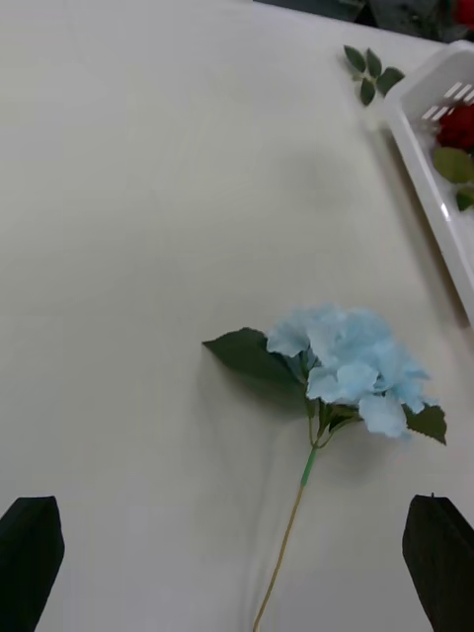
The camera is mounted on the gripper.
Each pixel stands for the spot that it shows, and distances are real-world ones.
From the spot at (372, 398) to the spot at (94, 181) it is 28.1 centimetres.
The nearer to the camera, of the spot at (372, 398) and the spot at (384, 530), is the spot at (372, 398).
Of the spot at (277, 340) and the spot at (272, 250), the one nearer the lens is the spot at (277, 340).
